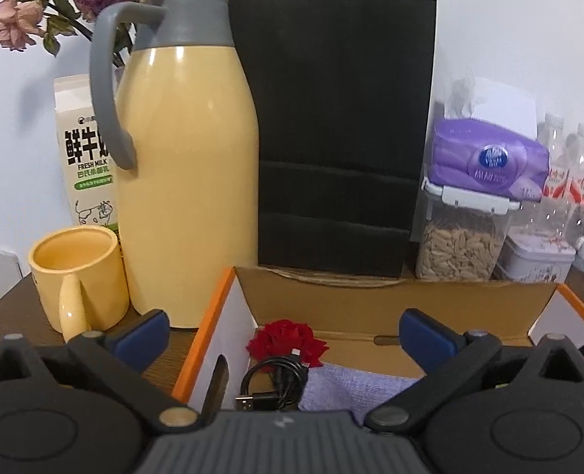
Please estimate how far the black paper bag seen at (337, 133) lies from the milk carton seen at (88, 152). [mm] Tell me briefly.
It's about 283 mm.
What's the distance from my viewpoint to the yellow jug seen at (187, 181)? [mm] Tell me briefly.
I'd estimate 269 mm.
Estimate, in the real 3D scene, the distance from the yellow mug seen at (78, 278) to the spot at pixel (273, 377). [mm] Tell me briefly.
Estimated: 182 mm.
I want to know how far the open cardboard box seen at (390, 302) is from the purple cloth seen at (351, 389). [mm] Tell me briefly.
Looks like 86 mm.
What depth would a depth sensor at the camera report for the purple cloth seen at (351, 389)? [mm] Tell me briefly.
The purple cloth seen at (351, 389) sits about 260 mm away.
